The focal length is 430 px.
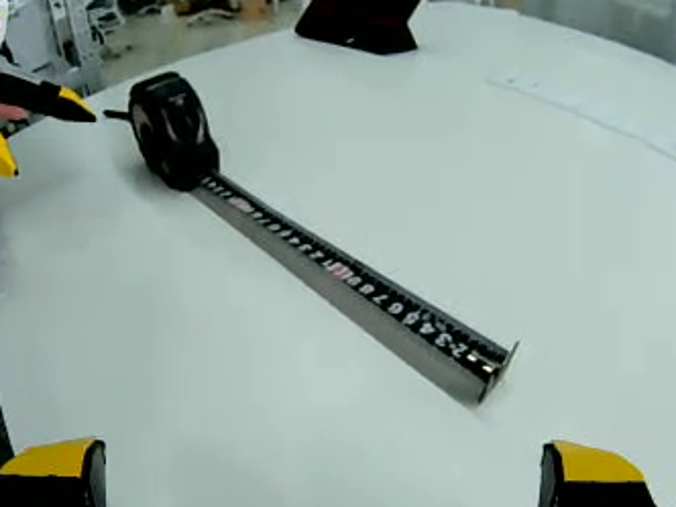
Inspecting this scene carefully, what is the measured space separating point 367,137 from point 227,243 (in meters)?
0.168

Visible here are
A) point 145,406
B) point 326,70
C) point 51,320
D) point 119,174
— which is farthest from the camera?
point 326,70

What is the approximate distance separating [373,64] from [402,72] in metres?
0.048

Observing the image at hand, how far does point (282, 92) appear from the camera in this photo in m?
0.463

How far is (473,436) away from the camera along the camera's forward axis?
167mm

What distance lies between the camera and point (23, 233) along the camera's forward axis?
11.66 inches

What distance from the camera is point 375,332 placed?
0.209 meters

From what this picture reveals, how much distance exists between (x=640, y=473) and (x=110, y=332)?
0.246 meters

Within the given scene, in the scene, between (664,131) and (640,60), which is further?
(640,60)

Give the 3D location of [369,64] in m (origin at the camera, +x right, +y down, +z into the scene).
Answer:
(0.043, -0.247, 0.526)

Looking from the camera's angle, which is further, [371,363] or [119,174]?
[119,174]

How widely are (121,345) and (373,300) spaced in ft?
0.452

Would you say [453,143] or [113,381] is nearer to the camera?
[113,381]

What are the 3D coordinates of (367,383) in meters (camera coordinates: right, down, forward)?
(0.014, 0.060, 0.191)

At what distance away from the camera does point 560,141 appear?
0.357 m

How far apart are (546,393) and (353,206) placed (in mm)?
174

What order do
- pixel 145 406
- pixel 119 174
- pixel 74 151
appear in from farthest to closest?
pixel 74 151
pixel 119 174
pixel 145 406

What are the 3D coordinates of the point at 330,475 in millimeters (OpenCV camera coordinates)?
(-2, 90, 158)

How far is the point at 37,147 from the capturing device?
0.429m

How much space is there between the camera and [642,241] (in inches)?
9.90

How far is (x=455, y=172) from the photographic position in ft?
1.049

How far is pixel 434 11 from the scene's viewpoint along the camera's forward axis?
0.826m

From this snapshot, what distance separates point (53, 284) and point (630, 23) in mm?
1275
